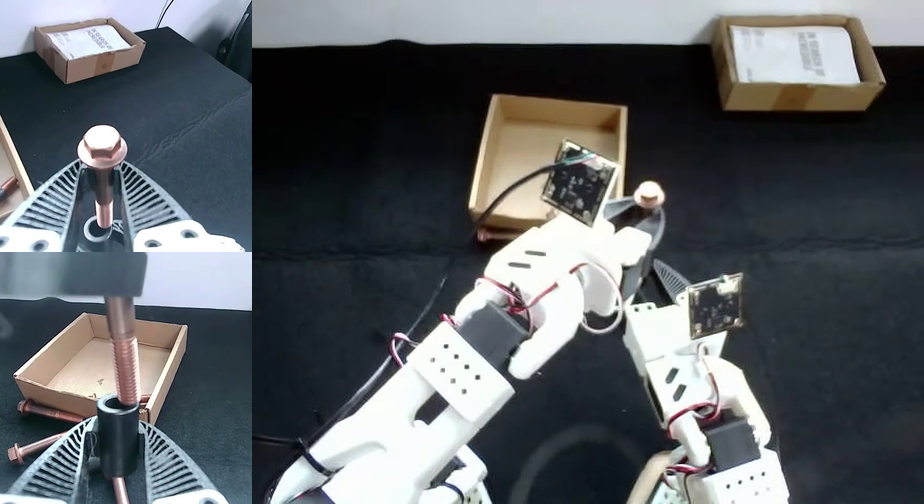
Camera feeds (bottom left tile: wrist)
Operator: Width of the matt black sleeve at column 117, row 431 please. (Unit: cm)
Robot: 1.9 cm.
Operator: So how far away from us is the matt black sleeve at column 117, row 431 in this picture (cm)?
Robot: 11.5 cm.
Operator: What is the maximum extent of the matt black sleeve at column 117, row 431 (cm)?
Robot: 3.9 cm.
